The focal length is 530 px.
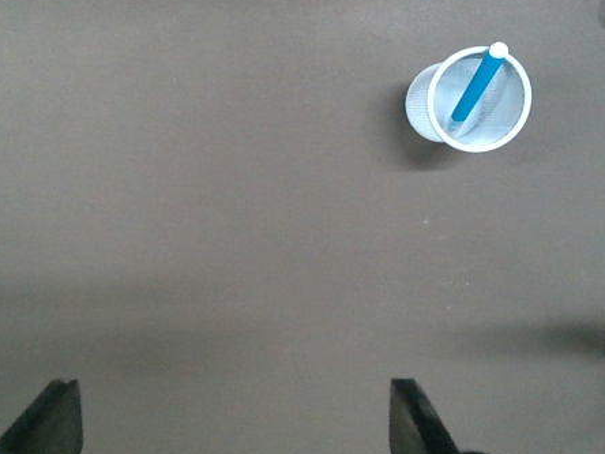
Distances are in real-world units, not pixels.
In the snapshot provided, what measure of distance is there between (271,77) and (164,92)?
4.55 inches

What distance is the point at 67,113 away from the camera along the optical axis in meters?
0.548

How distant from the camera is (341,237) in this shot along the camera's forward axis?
588 millimetres

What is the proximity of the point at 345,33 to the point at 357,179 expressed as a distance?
152mm

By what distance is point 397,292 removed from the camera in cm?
60.3

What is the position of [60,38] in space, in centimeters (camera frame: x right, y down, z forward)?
(-25.6, -19.9, 53.1)

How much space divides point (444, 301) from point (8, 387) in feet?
1.724

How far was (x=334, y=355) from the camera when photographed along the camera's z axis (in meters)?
0.617

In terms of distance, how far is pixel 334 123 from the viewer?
561 millimetres

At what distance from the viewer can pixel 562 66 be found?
1.827ft

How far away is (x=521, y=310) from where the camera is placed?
0.613 meters

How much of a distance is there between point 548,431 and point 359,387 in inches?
9.00

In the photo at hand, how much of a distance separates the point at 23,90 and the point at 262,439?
48.4 cm

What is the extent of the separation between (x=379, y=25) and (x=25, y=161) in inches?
16.07

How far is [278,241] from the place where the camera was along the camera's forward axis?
1.923ft

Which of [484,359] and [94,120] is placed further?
[484,359]

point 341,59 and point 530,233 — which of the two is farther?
point 530,233

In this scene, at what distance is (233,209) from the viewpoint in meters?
0.577

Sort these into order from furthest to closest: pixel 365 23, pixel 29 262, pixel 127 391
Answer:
pixel 127 391
pixel 29 262
pixel 365 23

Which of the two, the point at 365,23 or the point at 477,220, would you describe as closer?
the point at 365,23

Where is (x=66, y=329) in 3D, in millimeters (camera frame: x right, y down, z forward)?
(-277, 120, 600)

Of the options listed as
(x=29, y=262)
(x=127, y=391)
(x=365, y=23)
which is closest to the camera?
(x=365, y=23)

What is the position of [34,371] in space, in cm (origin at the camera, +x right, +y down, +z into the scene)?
(-32.1, 17.3, 61.0)
